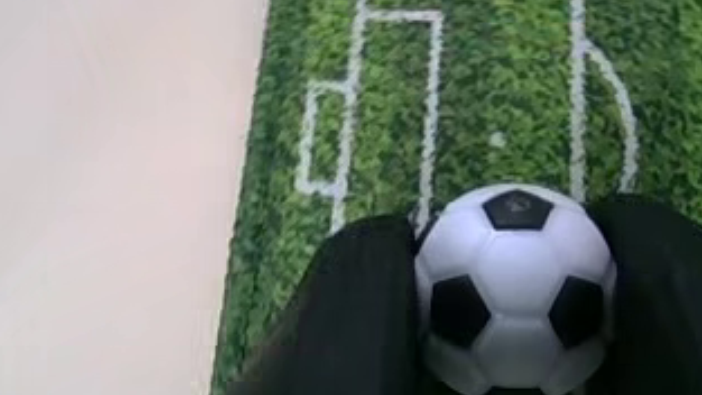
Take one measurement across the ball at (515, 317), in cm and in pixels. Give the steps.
True size ≈ 1.9 cm
Edges: (515, 185), (515, 389)
Size in pixels = 389 - 185 = 204 px
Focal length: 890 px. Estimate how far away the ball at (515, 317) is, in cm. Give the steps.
Distance = focal length * true size / size in pixels = 890 * 1.9 / 204 = 8.3 cm
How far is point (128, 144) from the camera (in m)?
0.114
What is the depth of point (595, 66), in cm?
10.8
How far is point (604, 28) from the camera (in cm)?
11.0
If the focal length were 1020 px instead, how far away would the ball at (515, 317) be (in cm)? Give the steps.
Distance = focal length * true size / size in pixels = 1020 * 1.9 / 204 = 9.5 cm
